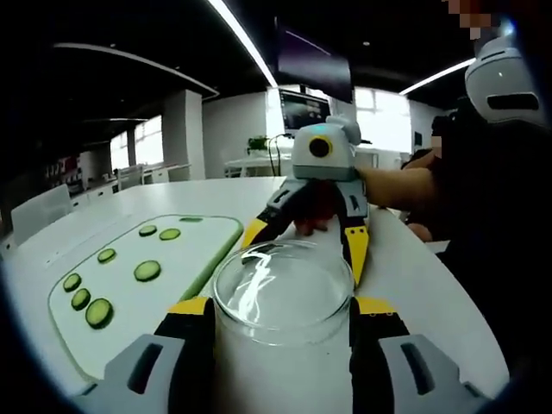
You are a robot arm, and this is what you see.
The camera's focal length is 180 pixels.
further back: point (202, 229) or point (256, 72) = point (256, 72)
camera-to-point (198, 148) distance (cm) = 397
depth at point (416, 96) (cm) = 324
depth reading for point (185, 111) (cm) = 331
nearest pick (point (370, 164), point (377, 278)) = point (377, 278)
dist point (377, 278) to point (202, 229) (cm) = 23
